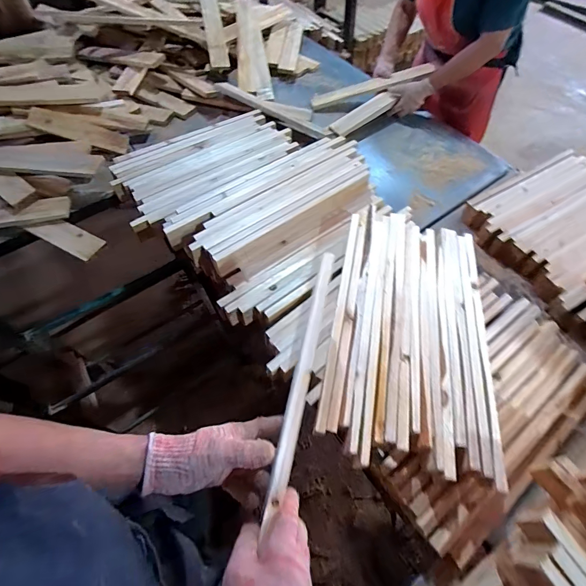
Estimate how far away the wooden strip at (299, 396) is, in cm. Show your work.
Edge pixels: (328, 253), (266, 536)
Actual size ≈ 41.1 cm
Size in the image = √((328 - 266)² + (536 - 253)²) = 290 px
Focal length ≈ 350 px
Depth = focal length × actual size / size in the image = 350 × 41.1 / 290 = 49.6 cm
